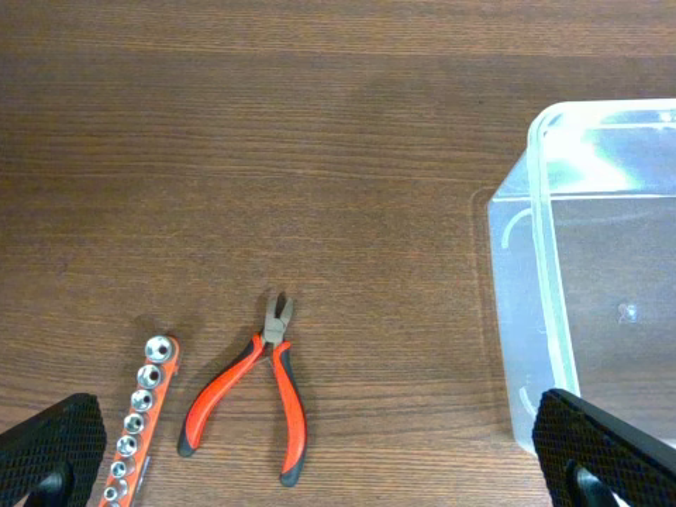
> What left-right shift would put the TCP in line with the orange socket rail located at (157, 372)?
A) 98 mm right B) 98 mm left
B) 98 mm left
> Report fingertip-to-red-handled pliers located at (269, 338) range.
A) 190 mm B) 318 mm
A) 190 mm
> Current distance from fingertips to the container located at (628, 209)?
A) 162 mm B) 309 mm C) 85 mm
B) 309 mm
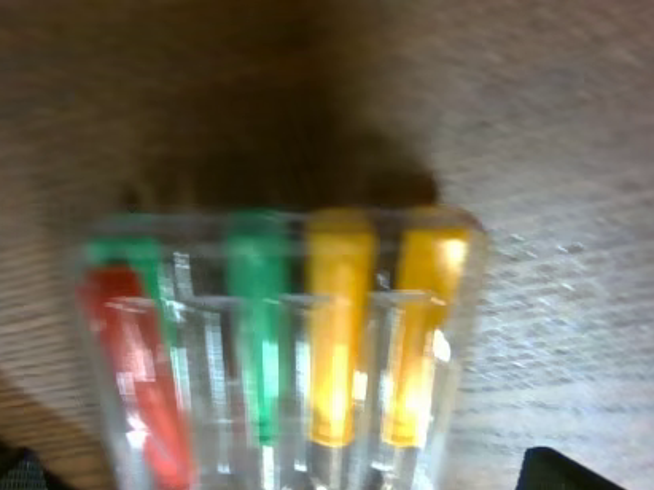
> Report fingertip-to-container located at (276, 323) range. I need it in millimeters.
28 mm
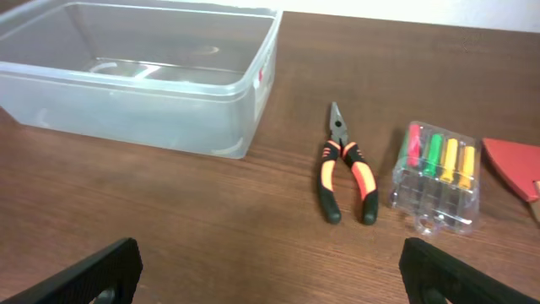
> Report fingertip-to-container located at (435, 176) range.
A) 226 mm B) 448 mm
A) 226 mm
